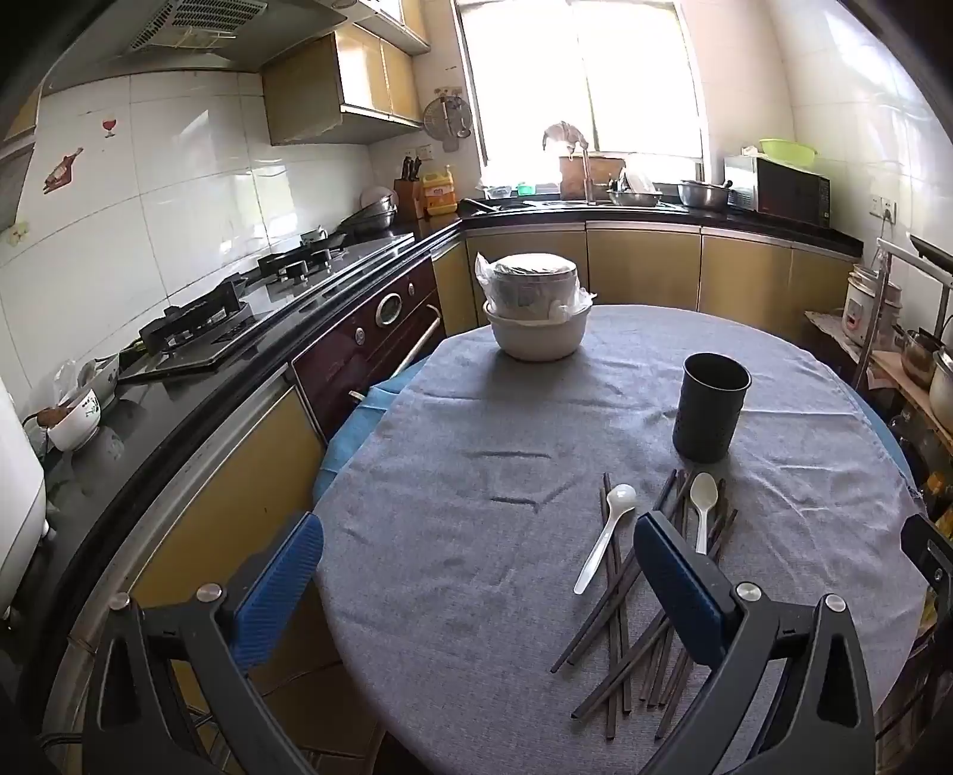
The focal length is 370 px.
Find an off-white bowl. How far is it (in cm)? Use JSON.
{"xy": [528, 340], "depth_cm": 55.6}
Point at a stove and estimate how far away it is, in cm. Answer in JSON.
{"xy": [193, 337], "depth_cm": 48.6}
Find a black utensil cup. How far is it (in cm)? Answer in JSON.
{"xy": [709, 405], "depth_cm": 31.8}
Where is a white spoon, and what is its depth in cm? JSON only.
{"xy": [620, 499], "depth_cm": 33.8}
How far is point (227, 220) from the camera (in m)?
0.79
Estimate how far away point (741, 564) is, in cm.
24.8
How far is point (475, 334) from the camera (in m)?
0.71
